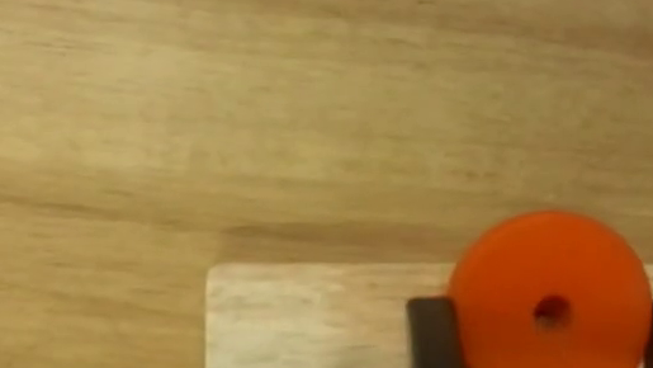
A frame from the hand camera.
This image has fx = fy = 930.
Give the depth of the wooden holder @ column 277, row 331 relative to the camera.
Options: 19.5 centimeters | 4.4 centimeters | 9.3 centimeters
19.5 centimeters
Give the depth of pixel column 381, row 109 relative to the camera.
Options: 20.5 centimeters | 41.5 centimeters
20.5 centimeters
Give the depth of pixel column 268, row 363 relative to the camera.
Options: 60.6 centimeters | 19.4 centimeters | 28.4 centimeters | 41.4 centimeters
19.4 centimeters
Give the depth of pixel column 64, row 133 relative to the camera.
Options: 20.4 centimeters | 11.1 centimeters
20.4 centimeters
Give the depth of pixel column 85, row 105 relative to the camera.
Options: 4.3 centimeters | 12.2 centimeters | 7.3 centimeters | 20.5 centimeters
20.5 centimeters
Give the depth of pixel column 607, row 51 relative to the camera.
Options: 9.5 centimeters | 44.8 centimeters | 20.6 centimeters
20.6 centimeters
